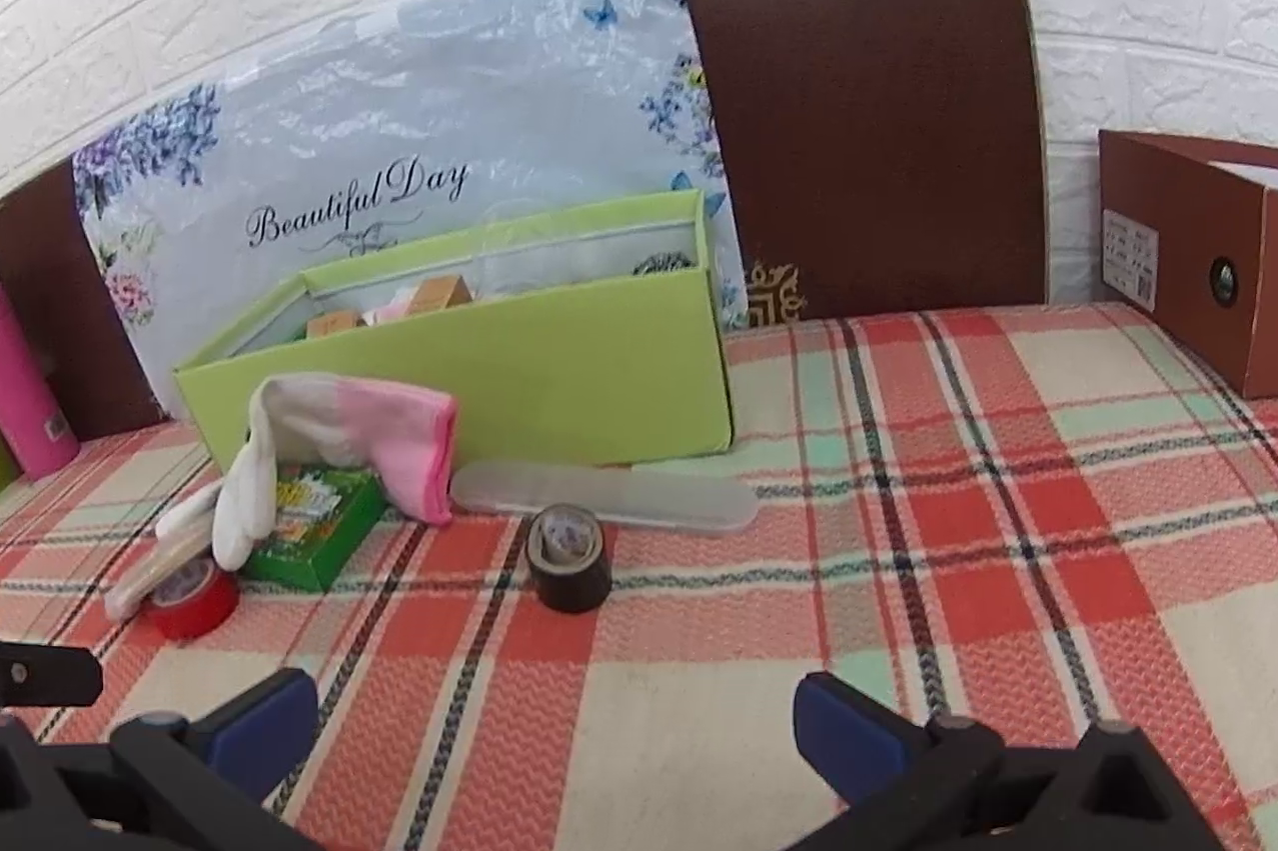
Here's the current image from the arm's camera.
Taking depth into account, what's the distance between the brown headboard at column 870, row 69 and the red-and-green plaid cover at column 1026, row 520?
A: 27.9cm B: 53.5cm
Answer: A
farther from camera: the brown headboard at column 870, row 69 or the black tape roll?
A: the black tape roll B: the brown headboard
Answer: B
Looking at the black tape roll, how wide is it?
A: 2.8cm B: 1.5cm C: 5.3cm D: 0.8cm
Answer: A
Report the depth value at the red-and-green plaid cover.
A: 2.4cm B: 5.2cm C: 24.6cm D: 11.4cm
Answer: C
